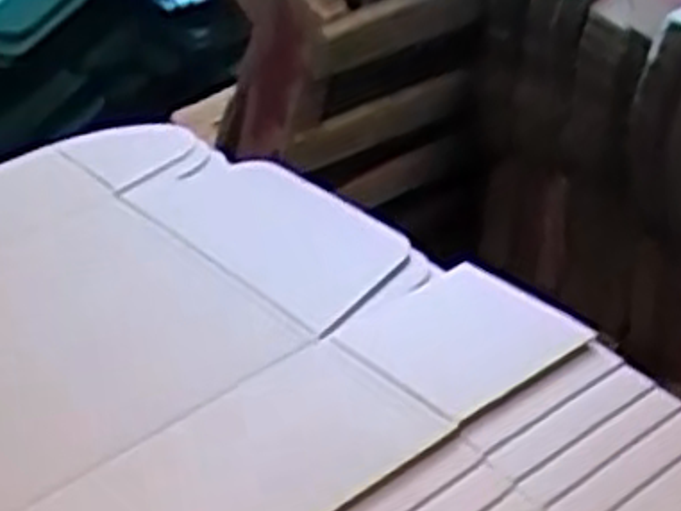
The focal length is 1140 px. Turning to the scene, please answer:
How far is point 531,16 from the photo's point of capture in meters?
1.279

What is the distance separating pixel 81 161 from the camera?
3.719 ft

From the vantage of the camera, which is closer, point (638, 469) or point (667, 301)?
point (638, 469)

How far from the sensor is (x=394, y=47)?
4.098 feet

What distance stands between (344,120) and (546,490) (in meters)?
0.729

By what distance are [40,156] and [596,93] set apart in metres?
0.599

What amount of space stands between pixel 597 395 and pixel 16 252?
53.0 centimetres

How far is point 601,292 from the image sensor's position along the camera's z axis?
136.4 centimetres

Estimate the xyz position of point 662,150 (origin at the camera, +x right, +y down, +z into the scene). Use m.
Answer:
(0.341, -0.111, 1.199)

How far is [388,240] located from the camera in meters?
0.908

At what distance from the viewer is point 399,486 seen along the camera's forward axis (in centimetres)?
69.3

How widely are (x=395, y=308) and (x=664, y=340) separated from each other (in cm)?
57.4

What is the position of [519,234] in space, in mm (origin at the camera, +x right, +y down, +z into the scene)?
(224, -26, 1424)

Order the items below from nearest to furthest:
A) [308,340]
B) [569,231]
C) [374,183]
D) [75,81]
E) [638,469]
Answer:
[638,469], [308,340], [569,231], [374,183], [75,81]

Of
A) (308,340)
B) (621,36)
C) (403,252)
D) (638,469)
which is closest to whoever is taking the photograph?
(638,469)

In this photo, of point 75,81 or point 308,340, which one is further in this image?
point 75,81

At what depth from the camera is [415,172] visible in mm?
1596

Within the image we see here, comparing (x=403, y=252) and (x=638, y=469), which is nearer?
(x=638, y=469)

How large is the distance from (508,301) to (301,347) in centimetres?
15.5

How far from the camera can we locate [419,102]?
1.366 meters

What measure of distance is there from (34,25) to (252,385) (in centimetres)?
196.4

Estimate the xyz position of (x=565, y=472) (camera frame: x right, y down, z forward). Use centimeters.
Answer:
(14.0, 13.5, 70.6)

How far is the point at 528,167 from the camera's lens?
1.363m
